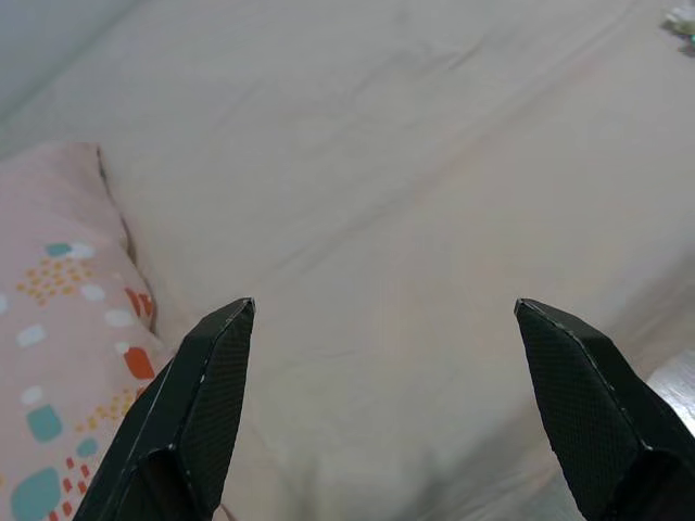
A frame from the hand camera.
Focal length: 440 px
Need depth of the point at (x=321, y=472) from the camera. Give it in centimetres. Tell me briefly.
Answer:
The point at (x=321, y=472) lies at roughly 32.9 cm from the camera.
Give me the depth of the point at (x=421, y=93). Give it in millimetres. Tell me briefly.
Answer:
In this image, the depth of the point at (x=421, y=93) is roughly 482 mm.
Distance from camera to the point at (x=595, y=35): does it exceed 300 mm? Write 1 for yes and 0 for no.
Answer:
1
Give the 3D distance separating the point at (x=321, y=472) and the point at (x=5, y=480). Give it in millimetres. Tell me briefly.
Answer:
The real-world distance between the point at (x=321, y=472) and the point at (x=5, y=480) is approximately 205 mm.
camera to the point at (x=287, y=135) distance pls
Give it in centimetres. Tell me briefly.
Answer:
The z-distance from the camera to the point at (x=287, y=135) is 52.8 cm.
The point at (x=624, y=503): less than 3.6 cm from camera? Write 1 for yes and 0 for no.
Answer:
0
